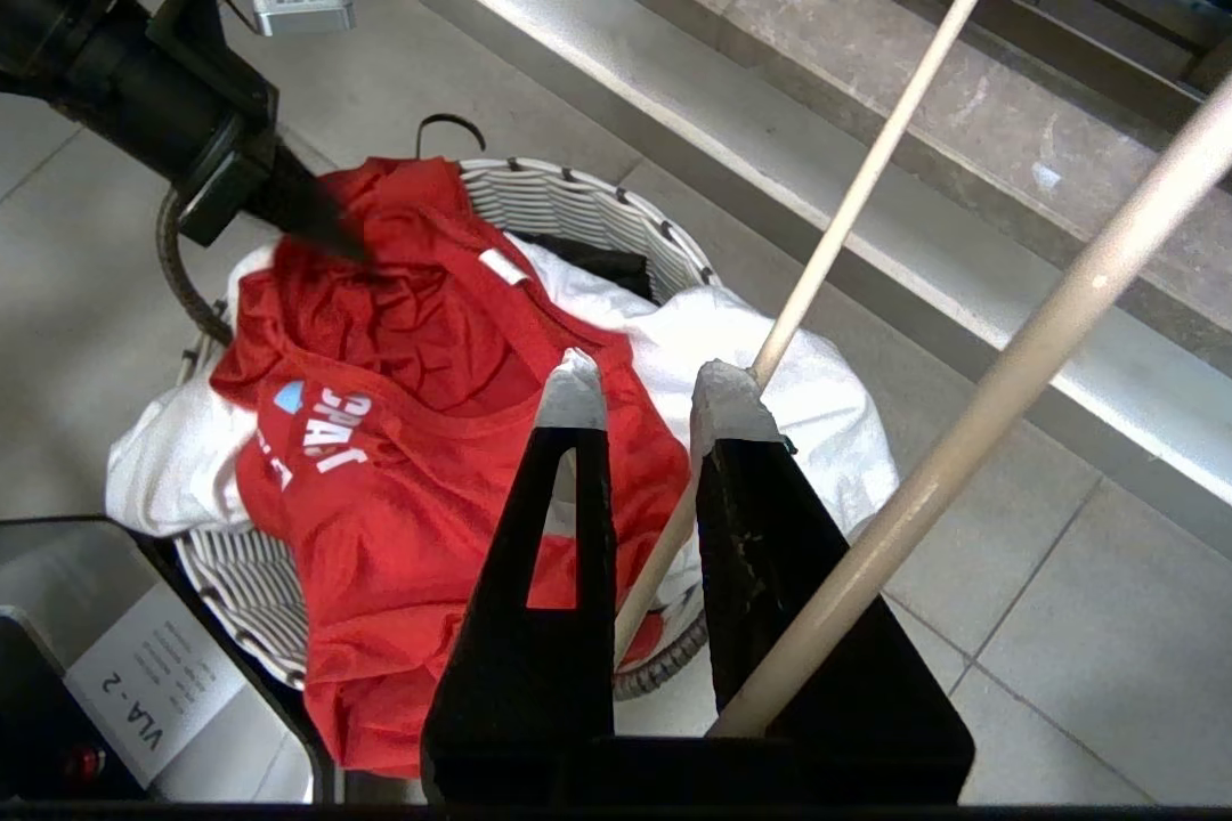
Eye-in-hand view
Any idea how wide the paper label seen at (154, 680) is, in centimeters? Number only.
9.8
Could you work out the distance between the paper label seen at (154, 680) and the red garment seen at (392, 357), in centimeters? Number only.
30.3
